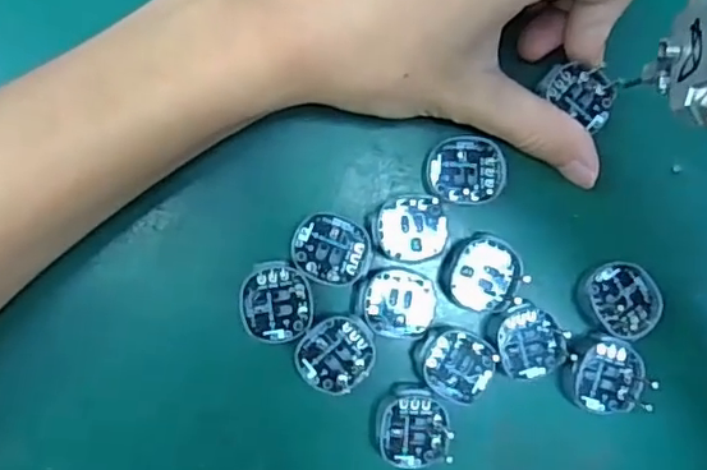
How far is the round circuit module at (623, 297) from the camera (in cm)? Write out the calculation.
Edges: (587, 302), (664, 302)
Physical size ~ 2.9 cm
Size in the image = 664 - 587 = 77 px
Focal length ~ 720 px
Distance from the camera = focal length * physical size / size in the image = 720 * 2.9 / 77 = 27.1 cm
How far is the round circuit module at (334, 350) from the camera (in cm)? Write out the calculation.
Edges: (294, 355), (375, 355)
Physical size ~ 2.9 cm
Size in the image = 375 - 294 = 81 px
Distance from the camera = focal length * physical size / size in the image = 720 * 2.9 / 81 = 25.8 cm
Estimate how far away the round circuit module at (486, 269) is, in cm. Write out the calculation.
Edges: (438, 275), (523, 275)
Physical size ~ 3.1 cm
Size in the image = 523 - 438 = 85 px
Distance from the camera = focal length * physical size / size in the image = 720 * 3.1 / 85 = 26.3 cm
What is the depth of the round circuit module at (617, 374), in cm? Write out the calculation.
Edges: (565, 383), (657, 383)
Physical size ~ 3.4 cm
Size in the image = 657 - 565 = 92 px
Distance from the camera = focal length * physical size / size in the image = 720 * 3.4 / 92 = 26.6 cm
